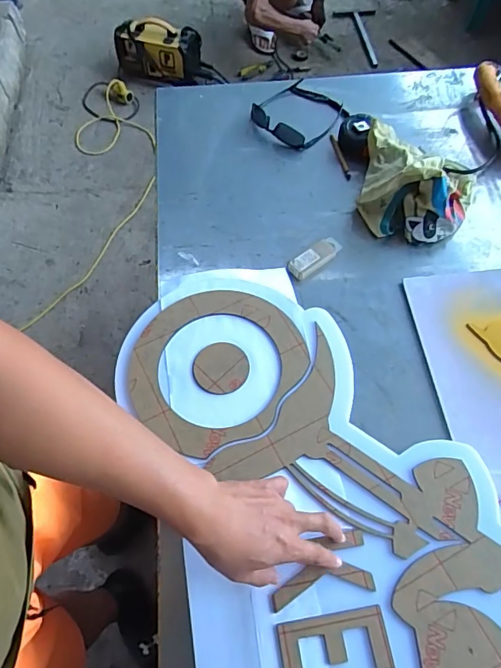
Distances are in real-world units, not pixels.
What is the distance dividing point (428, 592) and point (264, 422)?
0.252m

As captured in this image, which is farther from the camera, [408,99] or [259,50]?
[259,50]

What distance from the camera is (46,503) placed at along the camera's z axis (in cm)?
56.4

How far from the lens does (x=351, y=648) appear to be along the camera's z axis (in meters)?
0.476

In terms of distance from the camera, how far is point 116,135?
2.014 m

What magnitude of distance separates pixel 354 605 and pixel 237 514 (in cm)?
18.3

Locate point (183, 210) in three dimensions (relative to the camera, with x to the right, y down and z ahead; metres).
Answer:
(-0.117, -0.216, 0.814)

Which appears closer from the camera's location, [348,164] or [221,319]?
[221,319]

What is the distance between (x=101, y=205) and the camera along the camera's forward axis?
180.9 centimetres

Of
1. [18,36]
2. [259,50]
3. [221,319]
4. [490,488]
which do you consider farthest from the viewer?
[259,50]

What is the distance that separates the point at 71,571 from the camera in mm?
1253

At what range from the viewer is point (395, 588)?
0.499m

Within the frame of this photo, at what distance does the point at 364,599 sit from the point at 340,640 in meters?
0.047

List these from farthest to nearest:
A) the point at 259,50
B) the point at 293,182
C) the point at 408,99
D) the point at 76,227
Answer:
the point at 259,50
the point at 76,227
the point at 408,99
the point at 293,182

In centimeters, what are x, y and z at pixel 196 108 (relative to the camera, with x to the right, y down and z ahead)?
(-10.8, -45.0, 93.3)

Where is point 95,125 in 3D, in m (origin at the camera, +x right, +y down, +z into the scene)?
(-0.674, -0.906, 2.031)

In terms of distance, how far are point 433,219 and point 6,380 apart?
68.9cm

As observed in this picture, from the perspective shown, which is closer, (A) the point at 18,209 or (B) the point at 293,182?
(B) the point at 293,182

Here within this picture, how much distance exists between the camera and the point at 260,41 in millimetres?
2367

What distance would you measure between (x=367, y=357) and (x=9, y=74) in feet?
6.962

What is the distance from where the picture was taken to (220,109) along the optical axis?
0.929 m

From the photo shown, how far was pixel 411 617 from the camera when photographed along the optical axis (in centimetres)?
48.6

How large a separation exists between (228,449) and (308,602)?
0.603 feet
